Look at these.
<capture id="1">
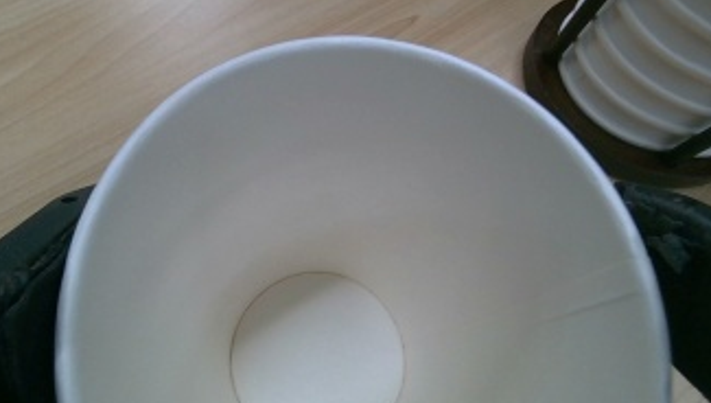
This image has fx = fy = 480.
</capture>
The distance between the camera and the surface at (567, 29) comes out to twenty centimetres.
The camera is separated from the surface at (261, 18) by twenty-three centimetres.
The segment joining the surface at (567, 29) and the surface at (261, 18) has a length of fourteen centimetres.
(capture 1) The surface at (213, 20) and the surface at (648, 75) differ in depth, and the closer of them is the surface at (648, 75).
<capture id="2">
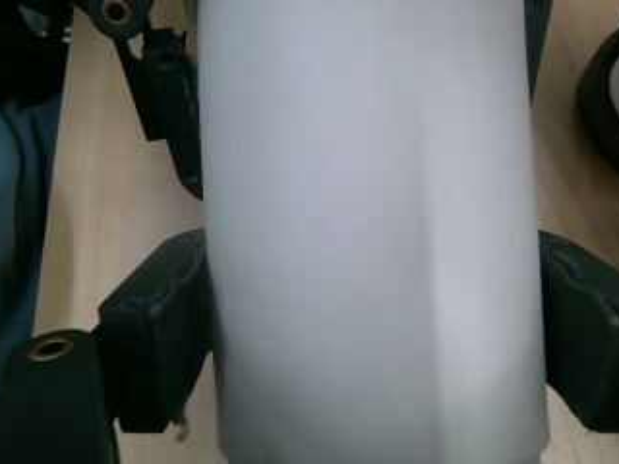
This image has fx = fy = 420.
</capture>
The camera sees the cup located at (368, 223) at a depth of six centimetres.
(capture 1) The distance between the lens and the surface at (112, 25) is twenty-one centimetres.
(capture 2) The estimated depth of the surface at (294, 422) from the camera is seven centimetres.
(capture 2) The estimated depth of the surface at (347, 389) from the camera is seven centimetres.
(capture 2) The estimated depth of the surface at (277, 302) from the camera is seven centimetres.
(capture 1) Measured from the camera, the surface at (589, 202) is seven centimetres away.
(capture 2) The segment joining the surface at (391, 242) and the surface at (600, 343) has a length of four centimetres.
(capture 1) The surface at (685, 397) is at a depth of eighteen centimetres.
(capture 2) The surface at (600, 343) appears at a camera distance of six centimetres.
